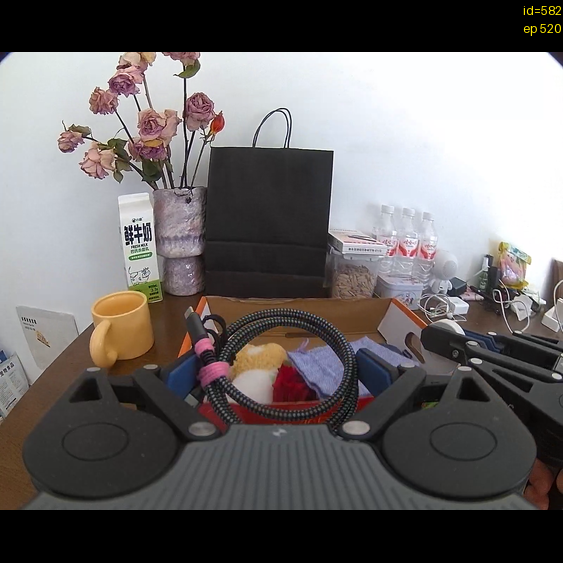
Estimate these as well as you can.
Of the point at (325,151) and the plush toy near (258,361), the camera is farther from the point at (325,151).
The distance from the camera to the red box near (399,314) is 41.2 centimeters.
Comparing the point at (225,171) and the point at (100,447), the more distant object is the point at (225,171).
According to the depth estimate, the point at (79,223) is 60.6 centimeters from the camera.
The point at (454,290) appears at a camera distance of 63.3 centimeters.
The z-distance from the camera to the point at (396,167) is 57.9 centimeters.
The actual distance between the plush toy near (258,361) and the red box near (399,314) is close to 26.3 centimeters.
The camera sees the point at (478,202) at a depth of 60.3 centimeters.
